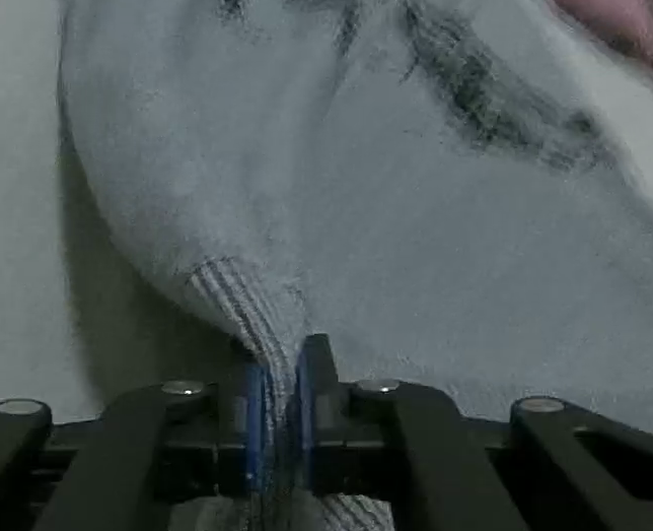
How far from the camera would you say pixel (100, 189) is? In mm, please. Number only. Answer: 203
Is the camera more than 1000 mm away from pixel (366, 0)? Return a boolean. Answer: False
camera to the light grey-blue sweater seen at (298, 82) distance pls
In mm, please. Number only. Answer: 326
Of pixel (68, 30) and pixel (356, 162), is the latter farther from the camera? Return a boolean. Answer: True
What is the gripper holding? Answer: It is pinching a ribbed, striped part of a grey piece of fabric.
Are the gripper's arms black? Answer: Yes, they are black.
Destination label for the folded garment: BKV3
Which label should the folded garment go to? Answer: The folded garment should go to BKV3.
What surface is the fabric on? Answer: It is on a plain, pale grey surface.
